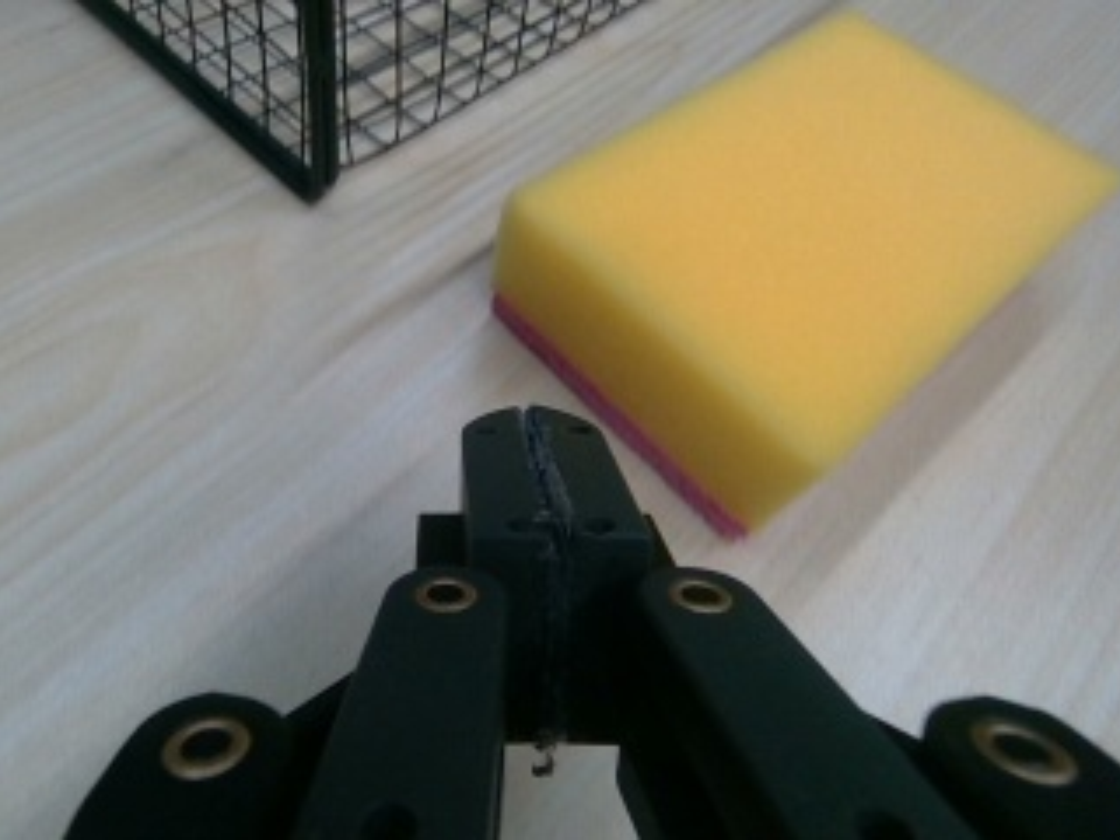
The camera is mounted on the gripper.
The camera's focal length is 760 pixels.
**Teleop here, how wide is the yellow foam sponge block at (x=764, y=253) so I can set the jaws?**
about 6.8 centimeters

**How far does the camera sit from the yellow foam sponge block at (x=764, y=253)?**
about 13.4 centimeters

